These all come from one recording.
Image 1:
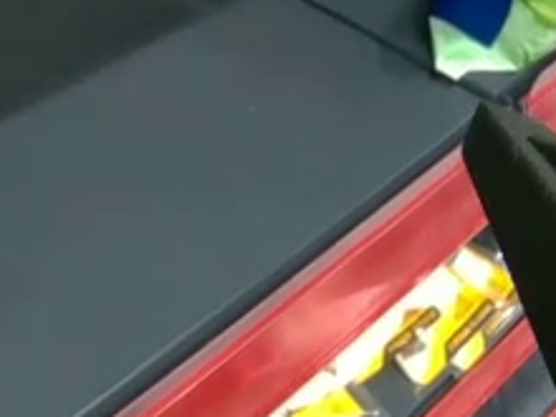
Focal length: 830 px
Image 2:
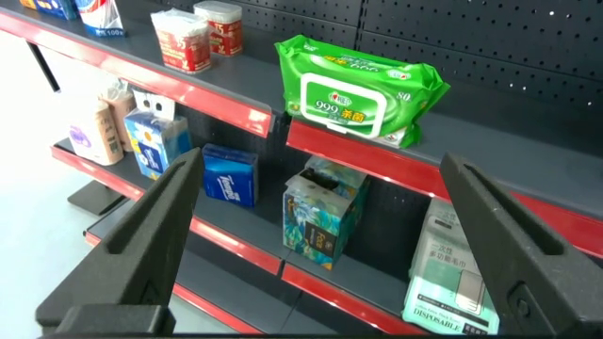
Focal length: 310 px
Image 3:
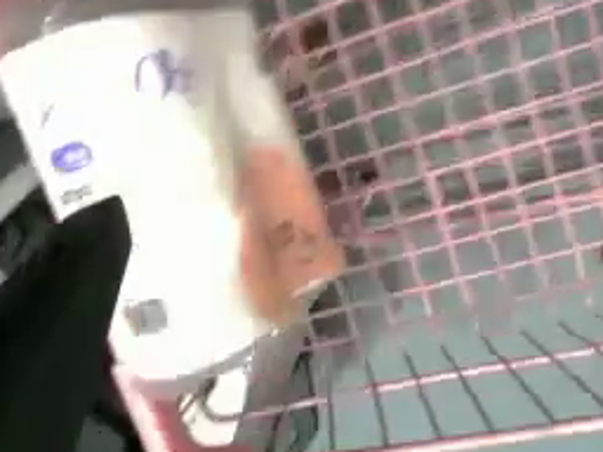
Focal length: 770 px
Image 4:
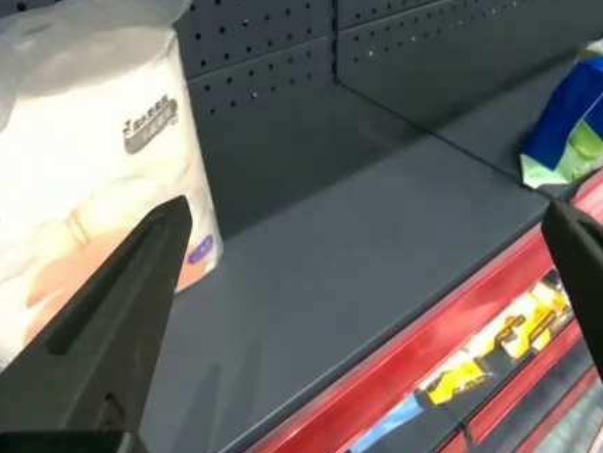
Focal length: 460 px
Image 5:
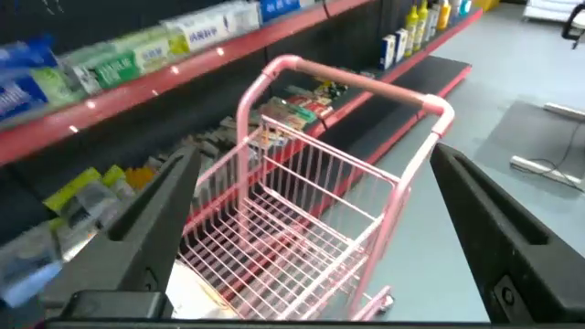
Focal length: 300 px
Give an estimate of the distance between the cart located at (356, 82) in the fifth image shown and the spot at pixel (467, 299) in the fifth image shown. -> Around 1.000 m.
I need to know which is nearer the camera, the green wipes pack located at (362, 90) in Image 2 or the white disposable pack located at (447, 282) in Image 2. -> The green wipes pack, I think.
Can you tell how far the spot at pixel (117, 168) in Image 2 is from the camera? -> Estimated at 1.029 m.
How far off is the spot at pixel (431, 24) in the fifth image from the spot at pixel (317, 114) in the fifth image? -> Somewhere around 0.932 m.
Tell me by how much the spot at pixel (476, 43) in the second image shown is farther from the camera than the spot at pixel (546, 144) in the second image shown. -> Approximately 0.108 m.
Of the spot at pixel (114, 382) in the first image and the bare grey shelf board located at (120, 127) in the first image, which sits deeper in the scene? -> The bare grey shelf board located at (120, 127) in the first image is further away.
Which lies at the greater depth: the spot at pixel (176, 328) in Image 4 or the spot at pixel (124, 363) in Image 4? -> The spot at pixel (176, 328) in Image 4 sits farther back.
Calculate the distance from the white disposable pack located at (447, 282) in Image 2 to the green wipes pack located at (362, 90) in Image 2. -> It's about 0.472 m.
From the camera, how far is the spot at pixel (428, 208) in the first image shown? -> It's 0.370 m away.
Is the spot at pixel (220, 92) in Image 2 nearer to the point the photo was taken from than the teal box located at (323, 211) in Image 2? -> yes
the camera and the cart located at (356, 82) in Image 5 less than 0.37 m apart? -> no
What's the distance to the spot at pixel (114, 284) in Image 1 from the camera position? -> 0.303 m.
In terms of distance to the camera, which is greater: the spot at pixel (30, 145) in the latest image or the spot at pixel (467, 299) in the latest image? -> I think the spot at pixel (467, 299) in the latest image.
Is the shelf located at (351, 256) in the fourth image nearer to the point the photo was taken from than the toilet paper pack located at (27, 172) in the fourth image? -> no
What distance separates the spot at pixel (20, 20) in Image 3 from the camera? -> 0.372 m.
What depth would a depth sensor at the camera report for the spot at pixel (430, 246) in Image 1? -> It's about 0.377 m away.
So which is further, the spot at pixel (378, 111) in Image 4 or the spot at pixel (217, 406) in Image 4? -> Farther: the spot at pixel (378, 111) in Image 4
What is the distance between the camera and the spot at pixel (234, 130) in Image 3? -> Looks like 0.379 m.
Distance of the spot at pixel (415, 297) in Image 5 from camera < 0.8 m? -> no
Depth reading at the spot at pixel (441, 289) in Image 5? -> Approximately 1.162 m.
